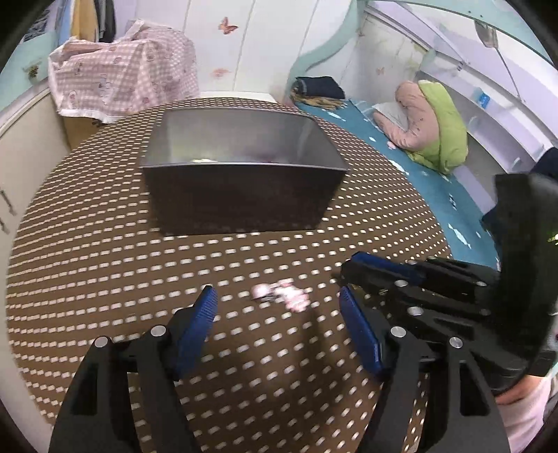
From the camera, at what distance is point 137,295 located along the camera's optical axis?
12.5 cm

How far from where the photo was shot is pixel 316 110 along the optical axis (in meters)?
1.181

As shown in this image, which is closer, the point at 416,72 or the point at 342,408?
the point at 342,408

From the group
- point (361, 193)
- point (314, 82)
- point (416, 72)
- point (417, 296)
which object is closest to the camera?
point (417, 296)

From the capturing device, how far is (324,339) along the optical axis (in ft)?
0.454

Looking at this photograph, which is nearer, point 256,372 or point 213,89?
point 256,372

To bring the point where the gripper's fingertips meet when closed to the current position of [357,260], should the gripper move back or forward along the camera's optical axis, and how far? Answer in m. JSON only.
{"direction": "forward", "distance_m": 0.026}

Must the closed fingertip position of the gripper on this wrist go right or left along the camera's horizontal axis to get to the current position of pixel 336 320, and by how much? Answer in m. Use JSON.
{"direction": "right", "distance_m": 0.042}

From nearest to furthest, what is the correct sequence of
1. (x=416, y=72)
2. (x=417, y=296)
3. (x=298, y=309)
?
(x=417, y=296), (x=298, y=309), (x=416, y=72)

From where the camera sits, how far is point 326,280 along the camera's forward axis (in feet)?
0.550

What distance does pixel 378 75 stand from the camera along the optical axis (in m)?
1.289

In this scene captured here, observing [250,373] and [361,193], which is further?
[361,193]

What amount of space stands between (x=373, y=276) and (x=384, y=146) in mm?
1274

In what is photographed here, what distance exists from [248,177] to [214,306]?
0.080 meters

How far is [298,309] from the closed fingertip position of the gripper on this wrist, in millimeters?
28

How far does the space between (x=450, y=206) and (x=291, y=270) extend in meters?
1.223

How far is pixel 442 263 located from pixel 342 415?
142mm

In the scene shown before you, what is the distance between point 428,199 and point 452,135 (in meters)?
0.569

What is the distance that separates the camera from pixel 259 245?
17.6 centimetres

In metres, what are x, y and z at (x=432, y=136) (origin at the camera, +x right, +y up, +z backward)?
(0.938, 0.605, -0.984)

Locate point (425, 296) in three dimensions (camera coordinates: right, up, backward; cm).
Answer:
(8.4, -3.6, -10.1)

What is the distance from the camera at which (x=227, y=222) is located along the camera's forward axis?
0.536 ft

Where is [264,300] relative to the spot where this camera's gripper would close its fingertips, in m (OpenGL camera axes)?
(-0.011, -0.011, -0.016)

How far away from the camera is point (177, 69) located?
2.379 ft

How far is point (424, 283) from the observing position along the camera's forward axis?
14.1cm

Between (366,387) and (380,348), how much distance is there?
0.296 feet

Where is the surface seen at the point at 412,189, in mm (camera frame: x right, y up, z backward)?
(213, 73, -298)
